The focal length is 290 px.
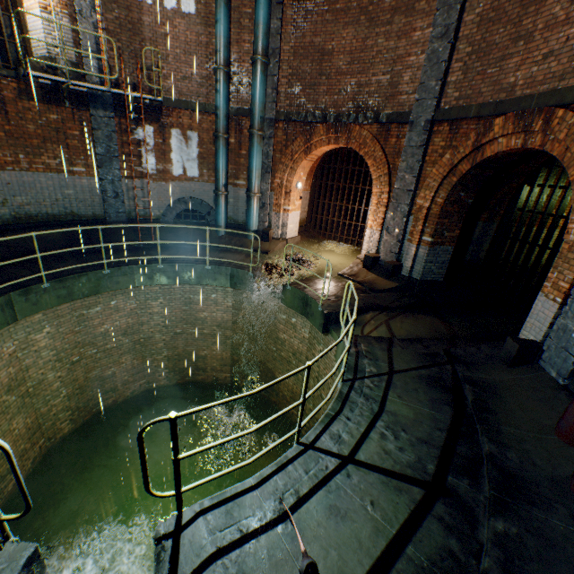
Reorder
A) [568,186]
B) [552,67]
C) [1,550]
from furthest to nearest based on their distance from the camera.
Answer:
[568,186] → [552,67] → [1,550]

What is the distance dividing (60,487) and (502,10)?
17.2 meters

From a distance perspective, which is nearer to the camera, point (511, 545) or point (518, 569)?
point (518, 569)

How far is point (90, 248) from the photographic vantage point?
9.41 meters

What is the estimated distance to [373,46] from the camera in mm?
8586

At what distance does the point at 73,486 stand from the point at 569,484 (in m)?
12.7

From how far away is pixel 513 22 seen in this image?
6.03 m

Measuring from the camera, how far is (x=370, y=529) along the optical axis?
2812 millimetres

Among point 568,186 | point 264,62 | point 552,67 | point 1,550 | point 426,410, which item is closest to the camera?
point 1,550

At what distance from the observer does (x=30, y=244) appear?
8.77 m

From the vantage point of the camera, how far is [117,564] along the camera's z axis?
10.6 meters

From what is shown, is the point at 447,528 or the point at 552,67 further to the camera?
the point at 552,67

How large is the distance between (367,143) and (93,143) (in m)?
9.09

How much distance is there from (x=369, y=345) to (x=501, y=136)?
17.8ft

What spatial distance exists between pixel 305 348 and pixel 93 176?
30.7 ft

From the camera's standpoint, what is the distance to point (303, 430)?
9.49 meters

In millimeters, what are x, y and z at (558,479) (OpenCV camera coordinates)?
(3128, 2218, 3309)

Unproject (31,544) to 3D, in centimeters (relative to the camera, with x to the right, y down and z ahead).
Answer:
(-224, 226, 252)

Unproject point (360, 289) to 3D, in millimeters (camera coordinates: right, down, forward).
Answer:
(2193, 67, 8609)

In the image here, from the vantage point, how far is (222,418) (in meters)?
12.2

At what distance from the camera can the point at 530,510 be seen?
9.86 feet

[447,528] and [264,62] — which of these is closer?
[447,528]

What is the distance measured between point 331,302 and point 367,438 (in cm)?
413
